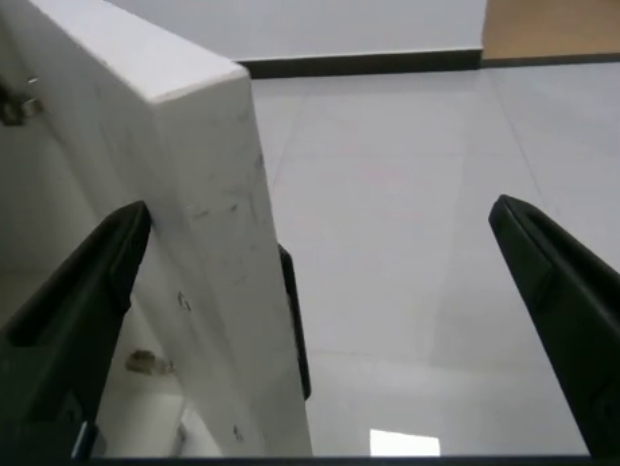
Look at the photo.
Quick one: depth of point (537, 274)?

About 9.7 cm

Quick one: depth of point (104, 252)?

About 9.4 cm

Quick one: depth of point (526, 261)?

About 10.2 cm

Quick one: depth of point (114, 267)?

About 9.2 cm

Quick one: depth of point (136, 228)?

About 10.3 cm

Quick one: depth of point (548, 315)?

About 9.4 cm

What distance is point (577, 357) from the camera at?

About 8.7 cm

